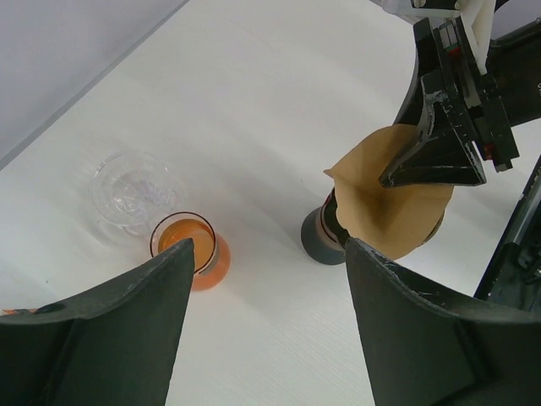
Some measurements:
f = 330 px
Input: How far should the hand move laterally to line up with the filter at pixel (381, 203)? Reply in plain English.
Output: Laterally, the filter at pixel (381, 203) lies away from the gripper tips by 10.4 centimeters to the right.
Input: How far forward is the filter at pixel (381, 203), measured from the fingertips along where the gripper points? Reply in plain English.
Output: Along the gripper's pointing direction, the filter at pixel (381, 203) lies ahead of the fingertips by 11.7 centimeters.
